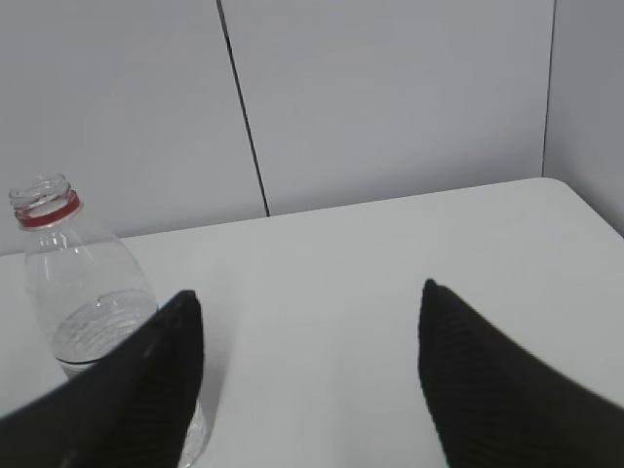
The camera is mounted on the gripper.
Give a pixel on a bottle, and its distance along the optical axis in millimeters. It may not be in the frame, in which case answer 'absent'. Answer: (x=83, y=283), 264 mm
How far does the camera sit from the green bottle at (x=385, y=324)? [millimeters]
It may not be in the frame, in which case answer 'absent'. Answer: absent
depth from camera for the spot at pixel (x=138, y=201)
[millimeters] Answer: about 641 mm
